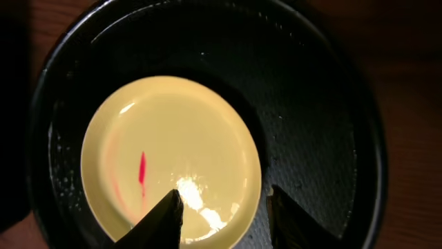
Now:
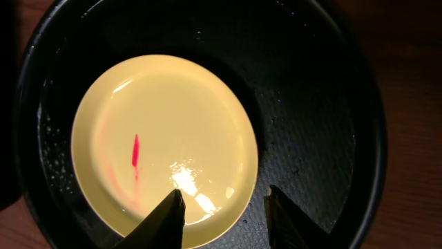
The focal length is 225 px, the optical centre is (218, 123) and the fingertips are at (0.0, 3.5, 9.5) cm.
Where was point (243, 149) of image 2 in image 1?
[246, 165]
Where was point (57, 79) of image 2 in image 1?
[68, 101]
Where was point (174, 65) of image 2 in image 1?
[178, 85]
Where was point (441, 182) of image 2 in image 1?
out of view
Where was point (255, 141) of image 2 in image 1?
[258, 157]
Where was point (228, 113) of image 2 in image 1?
[232, 130]
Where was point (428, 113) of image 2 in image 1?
[427, 128]
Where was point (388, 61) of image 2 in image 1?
[386, 78]
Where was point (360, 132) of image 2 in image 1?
[361, 147]
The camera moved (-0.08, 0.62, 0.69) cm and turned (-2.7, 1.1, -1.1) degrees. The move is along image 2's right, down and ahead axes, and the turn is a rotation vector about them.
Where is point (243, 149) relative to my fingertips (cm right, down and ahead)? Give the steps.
Same point in image 1: (246, 165)
Lens distortion: small
With the camera's turn undone = (246, 165) rotated by (2.7, -1.1, 1.1) degrees = (241, 155)
Shift in y = 155 - 149 = 6 px, too small to triangulate
Depth ~ 20.3 cm
Right of the camera = (x - centre x) * depth / focal length = (243 - 218) * 20.3 / 225 = 2.3 cm
Down from the camera = (y - centre y) * depth / focal length = (149 - 123) * 20.3 / 225 = 2.3 cm
Offset = (right, down, depth) - fingertips = (2.3, 2.3, 20.3) - (0.0, 3.5, 9.5) = (2.3, -1.2, 10.8) cm
Is that point where the fingertips would close? no
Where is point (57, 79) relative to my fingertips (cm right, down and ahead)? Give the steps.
Same point in image 1: (68, 101)
Lens distortion: small
With the camera's turn undone = (68, 101) rotated by (2.7, -1.1, 1.1) degrees = (61, 87)
Shift in y = 87 - 79 = 8 px, too small to triangulate
Depth ~ 23.7 cm
Right of the camera ~ -17.2 cm
Down from the camera ~ -4.7 cm
Offset = (right, down, depth) - fingertips = (-17.2, -4.7, 23.7) - (0.0, 3.5, 9.5) = (-17.2, -8.2, 14.2) cm
Is that point where the fingertips would close? no
